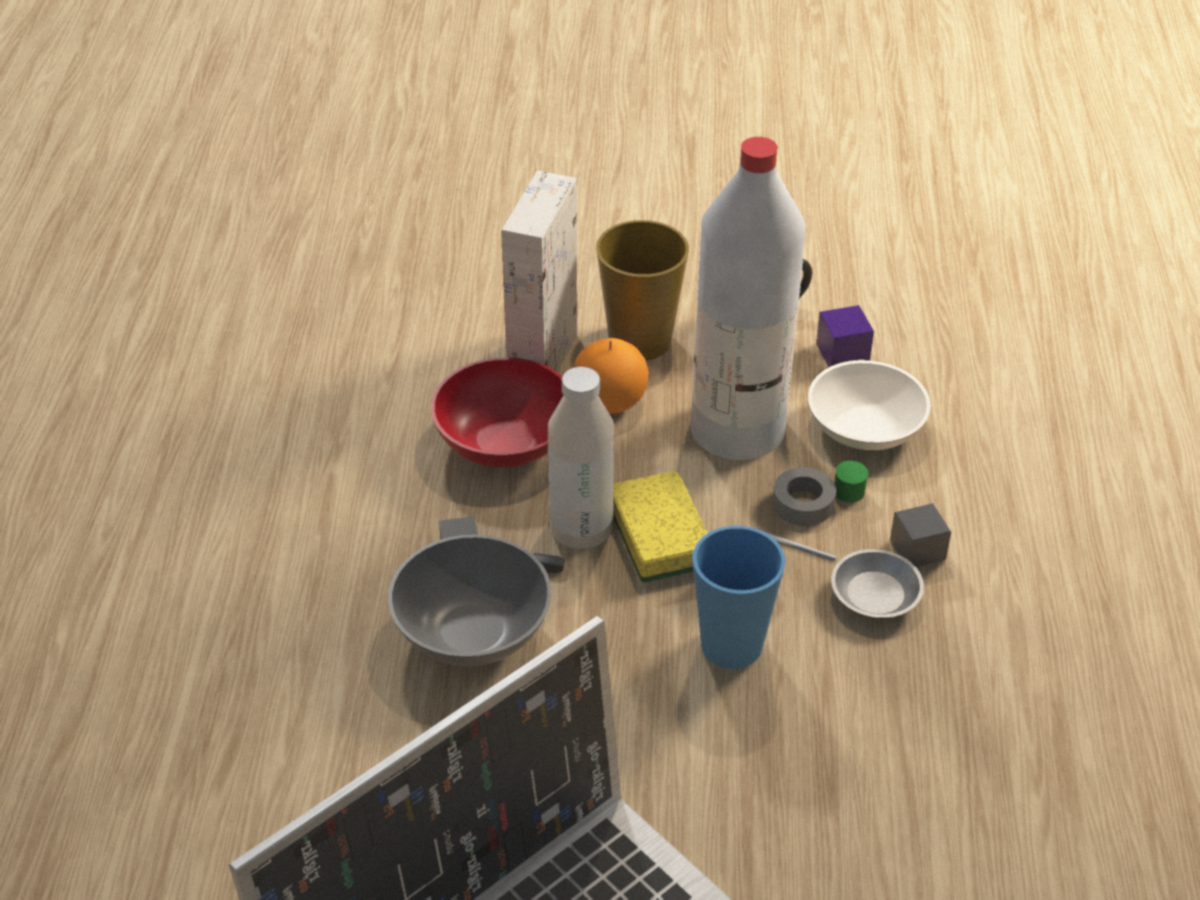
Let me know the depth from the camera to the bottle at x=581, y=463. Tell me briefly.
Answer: Approximately 1.53 m.
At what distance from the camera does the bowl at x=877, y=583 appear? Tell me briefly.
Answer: The camera is 1.57 m from the bowl at x=877, y=583.
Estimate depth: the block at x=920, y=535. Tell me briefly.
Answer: About 1.56 m.
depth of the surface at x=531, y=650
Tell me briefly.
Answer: Roughly 1.52 m from the viewpoint.
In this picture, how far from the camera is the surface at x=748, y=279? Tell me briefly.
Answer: Roughly 1.54 m from the viewpoint.
